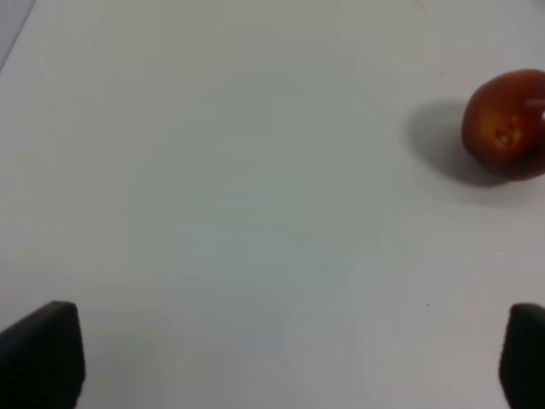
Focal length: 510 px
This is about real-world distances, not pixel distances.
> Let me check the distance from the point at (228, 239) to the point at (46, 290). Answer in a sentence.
The real-world distance between the point at (228, 239) and the point at (46, 290) is approximately 4.9 inches.
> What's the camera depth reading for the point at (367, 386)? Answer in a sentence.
Relative to the camera, the point at (367, 386) sits at a depth of 12.5 inches.
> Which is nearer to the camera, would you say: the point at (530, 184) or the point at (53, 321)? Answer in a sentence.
Depth-wise, of the point at (530, 184) and the point at (53, 321), the nearer is the point at (53, 321).
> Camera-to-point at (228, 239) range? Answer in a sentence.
From the lens, the point at (228, 239) is about 14.5 inches away.
